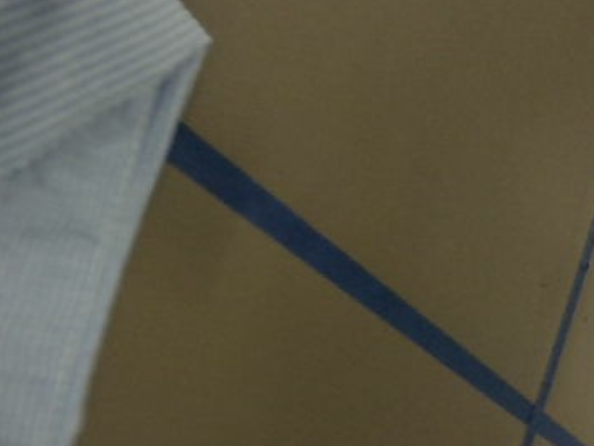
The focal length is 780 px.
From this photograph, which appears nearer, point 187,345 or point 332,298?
point 187,345

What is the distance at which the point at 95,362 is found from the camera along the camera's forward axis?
173 millimetres

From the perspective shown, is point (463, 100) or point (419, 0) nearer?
point (419, 0)

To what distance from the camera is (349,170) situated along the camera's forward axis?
0.23 metres

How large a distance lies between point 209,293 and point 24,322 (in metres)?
0.05

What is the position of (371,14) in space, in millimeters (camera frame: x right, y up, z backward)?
(22, 62, -228)

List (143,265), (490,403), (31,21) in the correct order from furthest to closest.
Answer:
(490,403) → (143,265) → (31,21)

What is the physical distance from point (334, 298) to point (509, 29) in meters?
0.13

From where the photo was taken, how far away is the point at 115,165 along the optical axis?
16.5cm

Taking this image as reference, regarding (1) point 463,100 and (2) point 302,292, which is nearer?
(2) point 302,292

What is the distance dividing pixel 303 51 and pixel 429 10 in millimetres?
62

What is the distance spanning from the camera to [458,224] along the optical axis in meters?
0.28

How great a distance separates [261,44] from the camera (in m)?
0.20

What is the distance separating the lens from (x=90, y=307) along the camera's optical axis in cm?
16.8

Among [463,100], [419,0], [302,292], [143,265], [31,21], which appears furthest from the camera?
[463,100]

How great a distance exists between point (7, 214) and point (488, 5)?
194mm

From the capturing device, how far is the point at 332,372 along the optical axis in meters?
0.24

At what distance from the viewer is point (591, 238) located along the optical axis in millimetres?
375

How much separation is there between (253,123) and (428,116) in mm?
81

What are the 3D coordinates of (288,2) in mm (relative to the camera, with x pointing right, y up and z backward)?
(-2, 58, -202)

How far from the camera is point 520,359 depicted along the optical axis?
33.3 cm

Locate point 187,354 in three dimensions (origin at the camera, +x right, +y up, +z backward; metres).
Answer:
(-0.027, -0.032, -0.193)

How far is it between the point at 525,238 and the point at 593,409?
0.445 ft
